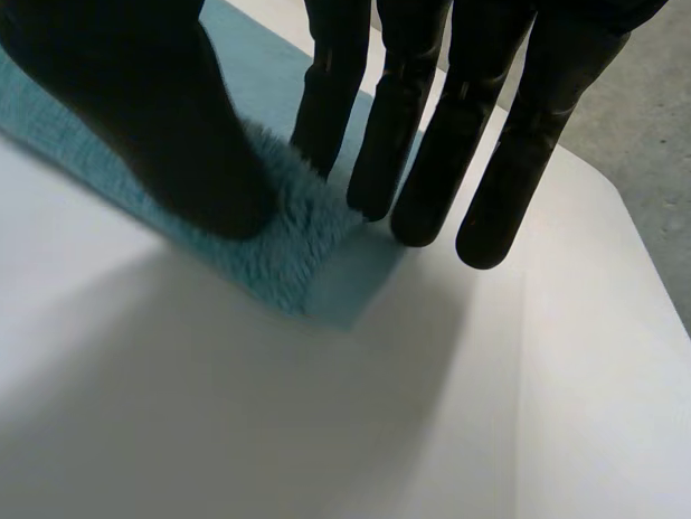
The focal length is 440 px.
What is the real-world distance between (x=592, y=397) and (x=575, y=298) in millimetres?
75

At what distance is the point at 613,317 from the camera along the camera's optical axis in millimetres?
262

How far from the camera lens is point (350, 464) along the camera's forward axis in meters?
0.12

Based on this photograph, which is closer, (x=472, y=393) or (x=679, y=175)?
(x=472, y=393)

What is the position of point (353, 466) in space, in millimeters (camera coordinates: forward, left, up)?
(123, -2, -58)

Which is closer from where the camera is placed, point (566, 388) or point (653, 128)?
point (566, 388)

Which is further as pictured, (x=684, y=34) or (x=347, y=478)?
(x=684, y=34)

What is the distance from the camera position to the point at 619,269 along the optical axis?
33.0 cm

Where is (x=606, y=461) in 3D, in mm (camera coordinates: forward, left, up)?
(174, -104, -80)

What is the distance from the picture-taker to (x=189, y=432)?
108 millimetres

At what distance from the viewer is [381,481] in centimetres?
12.3

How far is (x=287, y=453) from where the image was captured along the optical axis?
0.12m

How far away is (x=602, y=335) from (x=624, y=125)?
1.383 ft

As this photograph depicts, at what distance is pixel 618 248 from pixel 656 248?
29.9 centimetres

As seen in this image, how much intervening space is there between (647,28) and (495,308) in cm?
48.3

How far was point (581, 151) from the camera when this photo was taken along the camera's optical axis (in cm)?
57.1

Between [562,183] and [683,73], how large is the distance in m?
0.23

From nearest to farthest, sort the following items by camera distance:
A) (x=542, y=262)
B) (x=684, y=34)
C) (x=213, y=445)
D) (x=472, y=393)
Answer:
1. (x=213, y=445)
2. (x=472, y=393)
3. (x=542, y=262)
4. (x=684, y=34)

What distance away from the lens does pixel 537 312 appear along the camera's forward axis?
0.735 feet

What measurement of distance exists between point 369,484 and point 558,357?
0.13 meters

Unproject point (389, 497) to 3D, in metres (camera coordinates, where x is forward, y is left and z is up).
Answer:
(0.121, -0.012, -0.066)

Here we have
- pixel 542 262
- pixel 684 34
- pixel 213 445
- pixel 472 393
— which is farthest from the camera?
pixel 684 34

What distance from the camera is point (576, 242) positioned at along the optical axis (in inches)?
12.88
